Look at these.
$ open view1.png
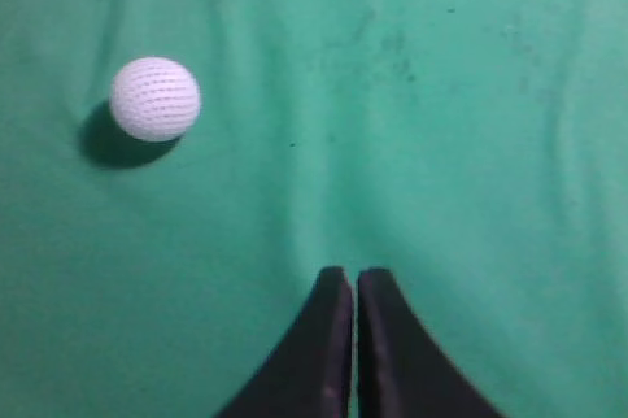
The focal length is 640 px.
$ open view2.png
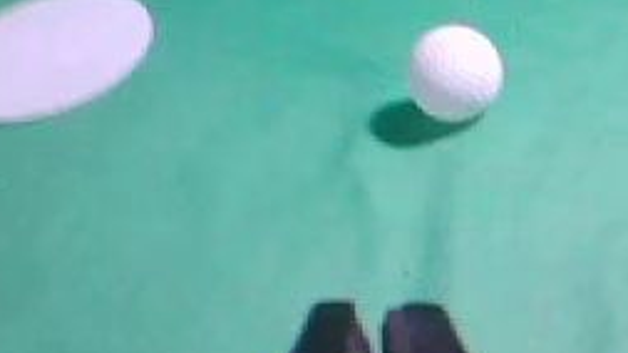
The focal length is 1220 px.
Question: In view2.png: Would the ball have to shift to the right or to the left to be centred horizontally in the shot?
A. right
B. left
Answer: B. left

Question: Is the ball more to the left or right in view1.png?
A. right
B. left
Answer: B. left

